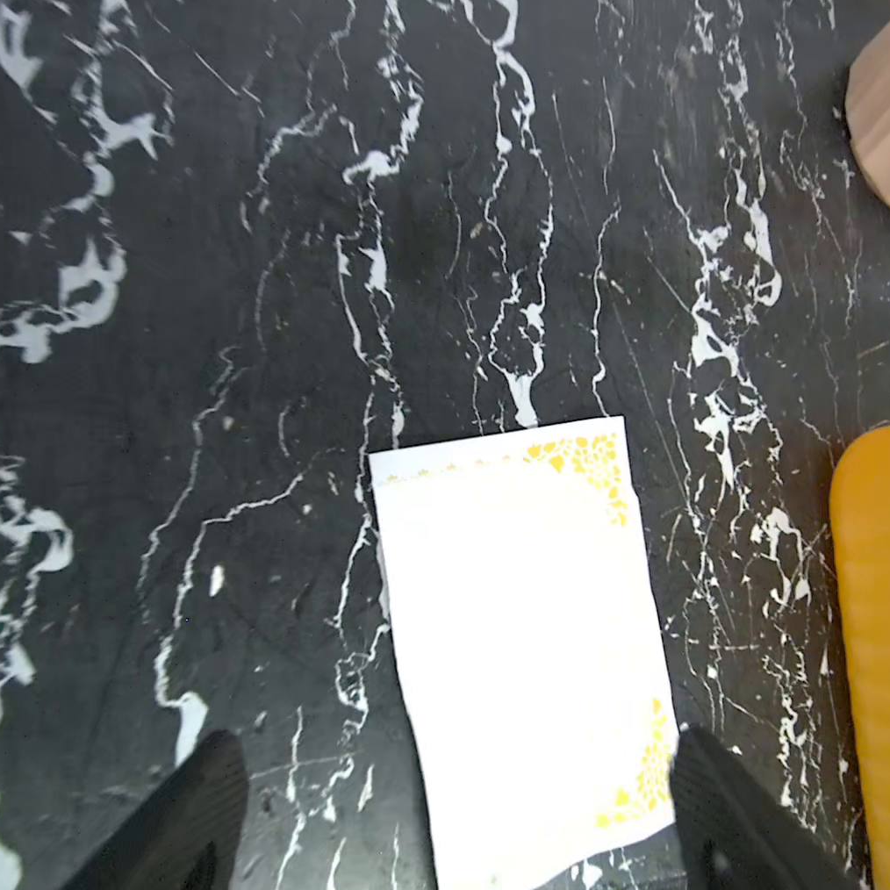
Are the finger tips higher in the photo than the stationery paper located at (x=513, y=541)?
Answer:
No.
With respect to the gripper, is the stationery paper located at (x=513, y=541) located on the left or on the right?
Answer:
Right, that's it.
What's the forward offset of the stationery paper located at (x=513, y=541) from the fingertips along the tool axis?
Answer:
Around 110 mm forward.
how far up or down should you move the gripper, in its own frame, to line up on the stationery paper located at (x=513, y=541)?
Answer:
It's 41 mm down.
